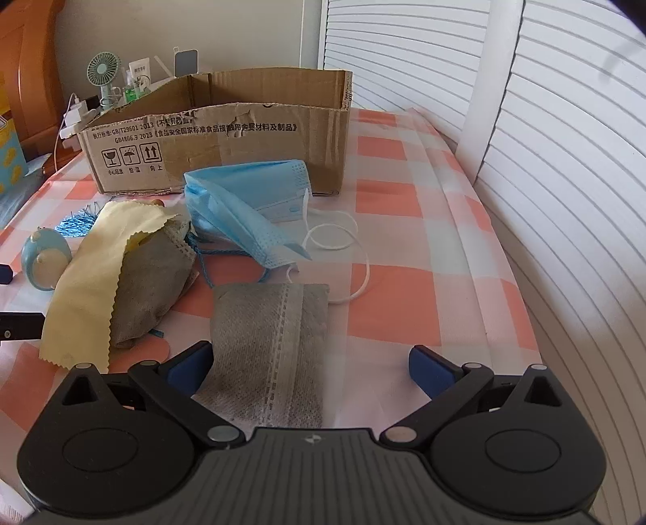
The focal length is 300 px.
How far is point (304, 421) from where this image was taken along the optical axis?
0.124 metres

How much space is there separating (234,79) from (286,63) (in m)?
0.627

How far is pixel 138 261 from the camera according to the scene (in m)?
0.157

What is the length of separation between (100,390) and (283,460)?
0.193ft

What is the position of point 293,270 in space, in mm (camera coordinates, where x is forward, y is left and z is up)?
(188, 13, 4)

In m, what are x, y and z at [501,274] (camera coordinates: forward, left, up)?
(0.191, -0.137, 0.002)

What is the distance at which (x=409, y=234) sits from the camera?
0.703 ft

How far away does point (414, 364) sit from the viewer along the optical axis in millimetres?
134

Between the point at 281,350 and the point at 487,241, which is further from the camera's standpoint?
the point at 487,241

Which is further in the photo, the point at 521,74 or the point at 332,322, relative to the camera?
the point at 521,74

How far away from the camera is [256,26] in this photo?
699 millimetres

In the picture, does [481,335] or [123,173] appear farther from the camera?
[123,173]

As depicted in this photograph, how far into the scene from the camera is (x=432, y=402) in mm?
74

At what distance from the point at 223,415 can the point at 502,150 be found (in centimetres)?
36.6

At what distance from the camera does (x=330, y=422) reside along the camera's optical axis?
4.95 inches

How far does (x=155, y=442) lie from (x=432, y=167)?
333mm

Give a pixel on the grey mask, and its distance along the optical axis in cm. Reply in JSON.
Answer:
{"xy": [269, 347], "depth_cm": 14.2}

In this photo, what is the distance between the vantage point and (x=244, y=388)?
13.1cm
